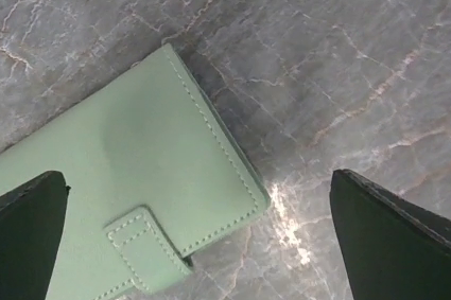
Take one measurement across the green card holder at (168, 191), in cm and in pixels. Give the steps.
Physical span ≈ 8.2 cm
Edges: (63, 113), (175, 282)
Span in the image = √((175 − 63)² + (282 − 113)²) = 203 px
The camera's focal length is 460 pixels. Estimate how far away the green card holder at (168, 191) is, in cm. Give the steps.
Distance = focal length × physical span / span in the image = 460 × 8.2 / 203 = 18.6 cm
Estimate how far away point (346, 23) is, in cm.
18.6
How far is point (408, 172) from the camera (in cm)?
19.9
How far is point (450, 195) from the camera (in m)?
0.20
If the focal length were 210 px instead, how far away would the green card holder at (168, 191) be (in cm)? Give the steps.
Distance = focal length × physical span / span in the image = 210 × 8.2 / 203 = 8.5 cm
